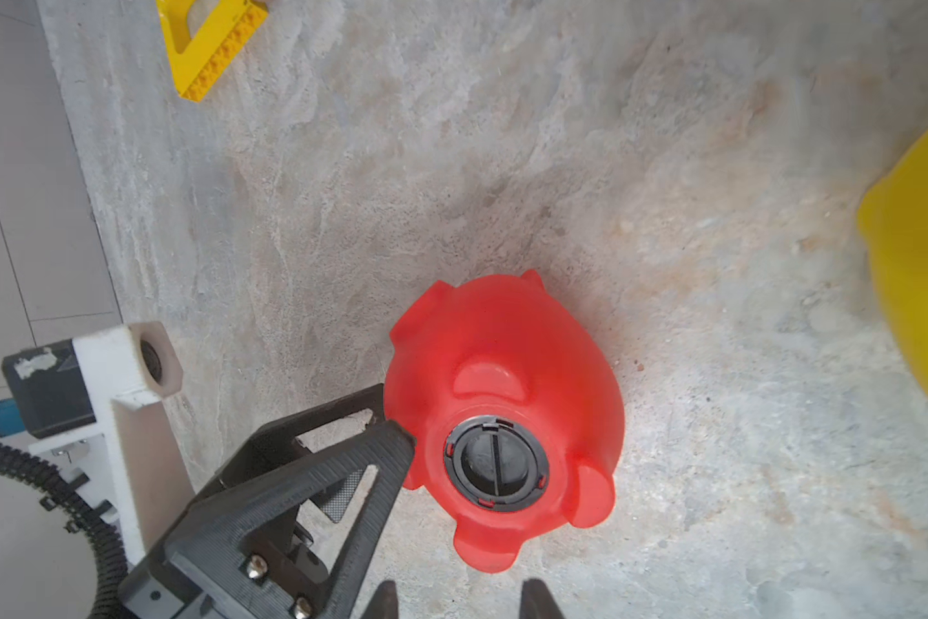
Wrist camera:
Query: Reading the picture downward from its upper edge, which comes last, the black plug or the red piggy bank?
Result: the black plug
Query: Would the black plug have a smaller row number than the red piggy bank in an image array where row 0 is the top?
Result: no
